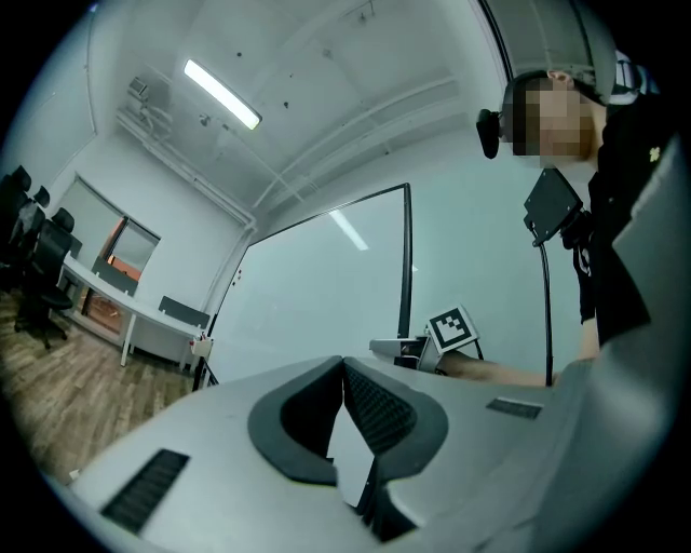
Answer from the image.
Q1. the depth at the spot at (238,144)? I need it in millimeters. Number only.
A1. 1991

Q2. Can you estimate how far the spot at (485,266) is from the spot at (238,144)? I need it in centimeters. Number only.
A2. 350.0

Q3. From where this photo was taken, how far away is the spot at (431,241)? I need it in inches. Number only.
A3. 34.4

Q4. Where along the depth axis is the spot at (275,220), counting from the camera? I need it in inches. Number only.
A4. 123.0

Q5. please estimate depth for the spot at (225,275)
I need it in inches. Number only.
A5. 94.4

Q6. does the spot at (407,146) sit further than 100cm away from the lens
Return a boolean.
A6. true

